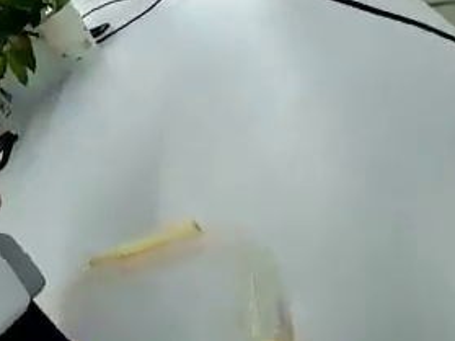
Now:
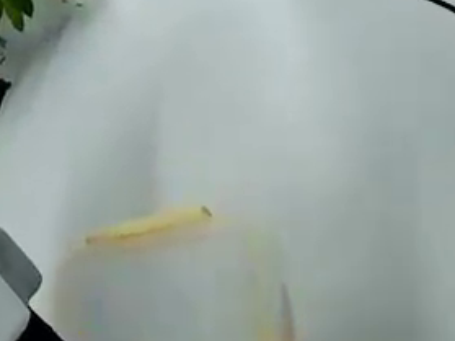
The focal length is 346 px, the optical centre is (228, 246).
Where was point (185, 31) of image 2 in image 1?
[179, 76]
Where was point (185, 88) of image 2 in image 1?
[181, 127]
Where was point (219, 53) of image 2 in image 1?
[211, 92]
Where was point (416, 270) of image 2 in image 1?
[411, 268]
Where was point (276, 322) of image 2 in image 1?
[276, 332]
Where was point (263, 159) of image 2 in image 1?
[255, 182]
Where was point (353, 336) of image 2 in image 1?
[353, 340]
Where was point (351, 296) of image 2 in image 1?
[348, 300]
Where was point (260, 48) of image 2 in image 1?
[248, 84]
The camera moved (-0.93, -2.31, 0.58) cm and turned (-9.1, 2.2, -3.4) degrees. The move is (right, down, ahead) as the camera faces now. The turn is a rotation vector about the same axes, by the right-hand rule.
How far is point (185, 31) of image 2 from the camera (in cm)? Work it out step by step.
Same point in image 1: (179, 76)
Lens distortion: too large to triangulate
Depth ≈ 30.4 cm
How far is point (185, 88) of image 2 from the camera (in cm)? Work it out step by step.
Same point in image 1: (181, 127)
Lens distortion: too large to triangulate
Depth ≈ 27.1 cm
